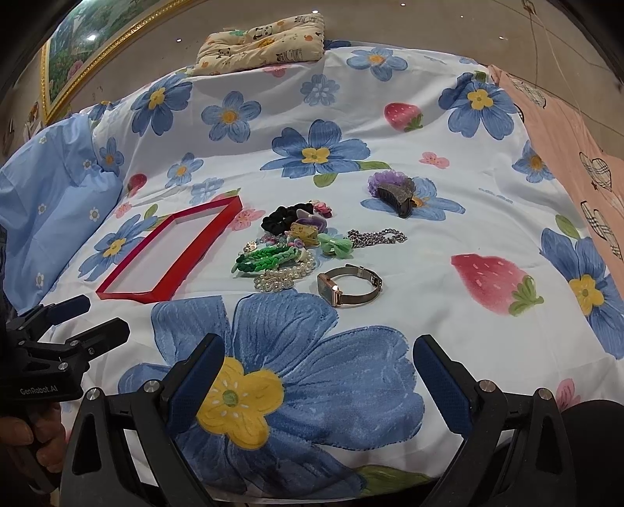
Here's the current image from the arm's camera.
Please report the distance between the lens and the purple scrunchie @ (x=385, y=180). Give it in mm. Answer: 406 mm
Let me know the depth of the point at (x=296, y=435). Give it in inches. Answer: 5.6 in
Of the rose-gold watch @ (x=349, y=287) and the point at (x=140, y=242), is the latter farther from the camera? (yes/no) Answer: Yes
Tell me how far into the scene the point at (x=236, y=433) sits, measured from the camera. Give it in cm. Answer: 14.5 cm
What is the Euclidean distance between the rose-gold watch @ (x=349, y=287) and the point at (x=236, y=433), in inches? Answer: 7.1 in
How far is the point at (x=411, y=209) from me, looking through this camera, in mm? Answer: 358 mm
